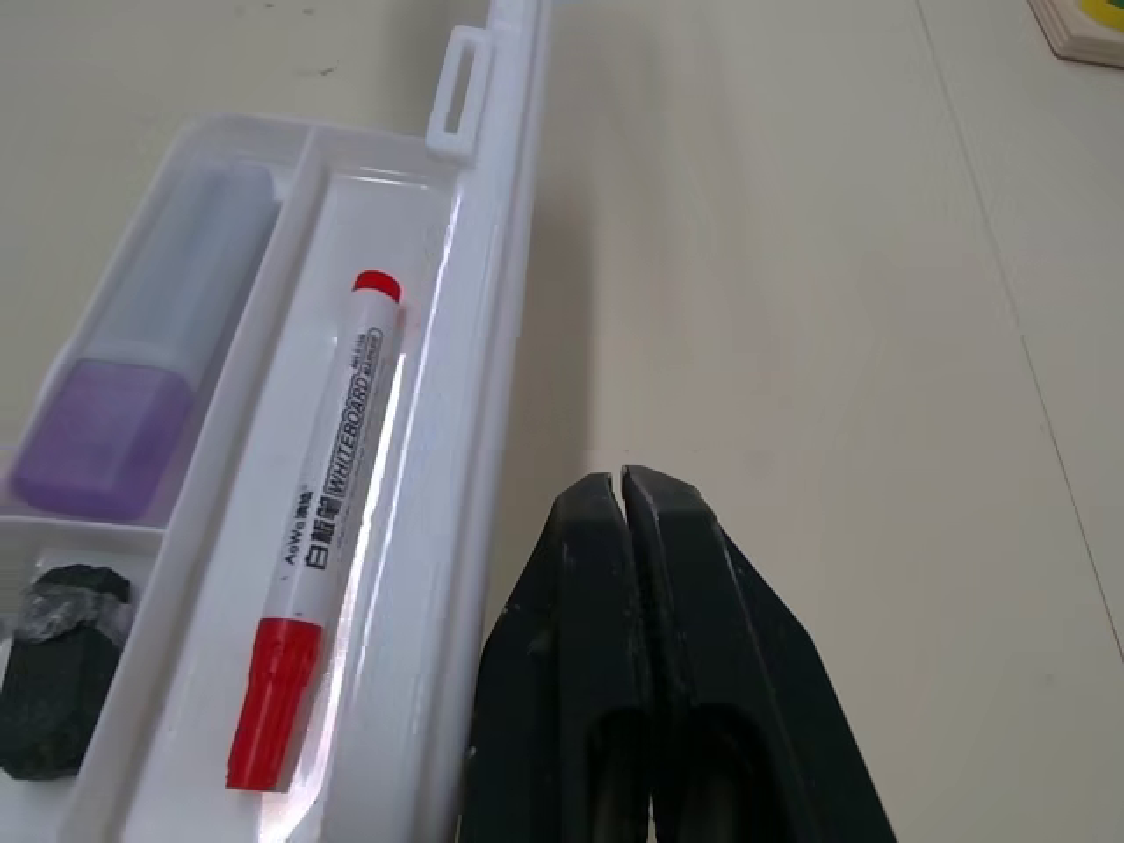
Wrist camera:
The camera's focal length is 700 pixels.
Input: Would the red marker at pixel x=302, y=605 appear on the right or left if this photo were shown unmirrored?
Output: Left.
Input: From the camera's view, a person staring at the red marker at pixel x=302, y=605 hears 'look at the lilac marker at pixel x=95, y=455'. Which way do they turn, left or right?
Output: Left.
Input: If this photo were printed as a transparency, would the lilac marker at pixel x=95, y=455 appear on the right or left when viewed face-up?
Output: Left.
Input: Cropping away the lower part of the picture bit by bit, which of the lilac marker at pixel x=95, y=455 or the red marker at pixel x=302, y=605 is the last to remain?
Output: The lilac marker.
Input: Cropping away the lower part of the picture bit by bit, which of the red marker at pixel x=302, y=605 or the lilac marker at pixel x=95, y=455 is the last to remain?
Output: The lilac marker.
